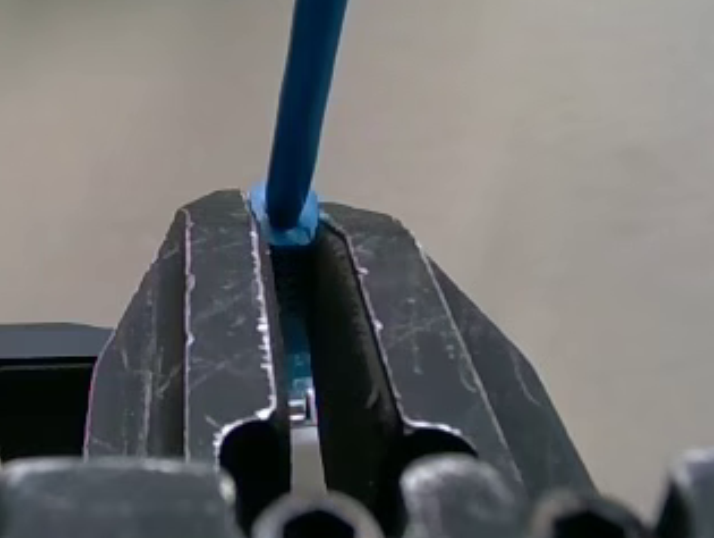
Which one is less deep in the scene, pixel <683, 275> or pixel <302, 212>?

Pixel <302, 212>

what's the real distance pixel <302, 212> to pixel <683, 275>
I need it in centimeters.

Around 7.5 centimeters

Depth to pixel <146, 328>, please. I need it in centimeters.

Around 7.0 centimeters

